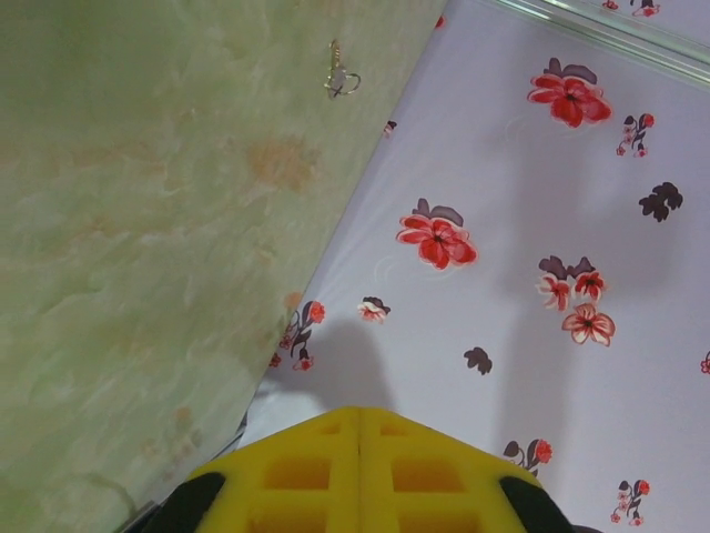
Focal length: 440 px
What depth would a depth sensor at the camera report for the spot at pixel [629, 430] (cm)?
about 60 cm
Which one is deeper in the image, the spot at pixel [367, 172] or the spot at pixel [179, 42]?
the spot at pixel [367, 172]
which one closer to camera, the spot at pixel [125, 440] or the spot at pixel [296, 148]?
the spot at pixel [125, 440]
Determine whether the spot at pixel [198, 464] is positioned farther from the camera than the spot at pixel [87, 433].
yes
Distance of the spot at pixel [296, 148] relative to the spot at pixel [629, 430] (cm)?
about 59 cm
